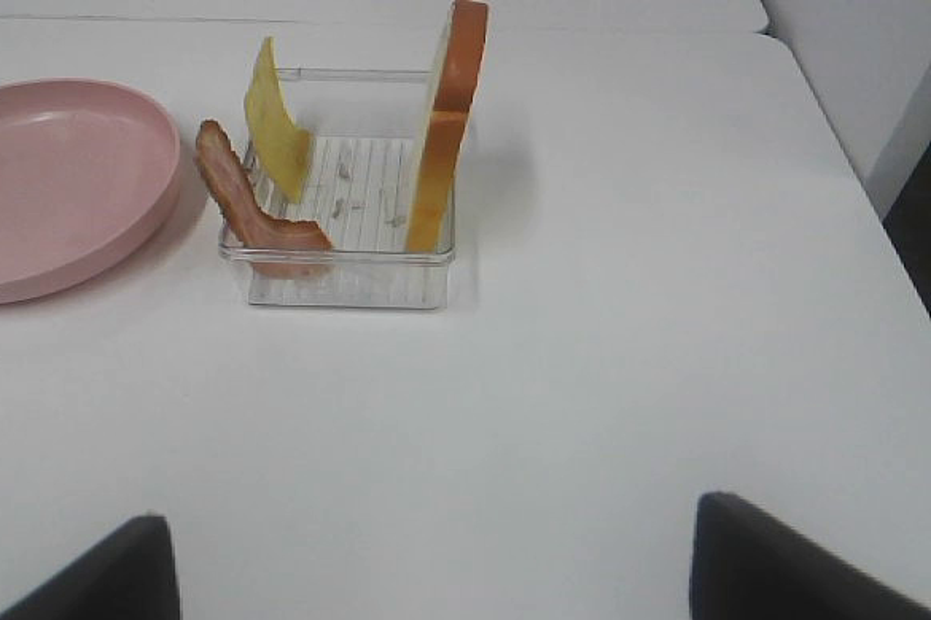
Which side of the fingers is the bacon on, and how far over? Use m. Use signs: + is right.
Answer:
-0.083
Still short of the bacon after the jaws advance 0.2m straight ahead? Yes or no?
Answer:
yes
